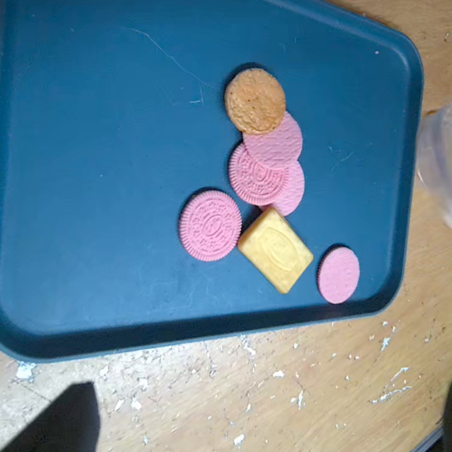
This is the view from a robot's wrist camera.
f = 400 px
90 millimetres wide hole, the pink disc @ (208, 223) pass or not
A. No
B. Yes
B. Yes

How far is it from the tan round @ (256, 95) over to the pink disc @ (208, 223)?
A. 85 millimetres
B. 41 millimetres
A. 85 millimetres

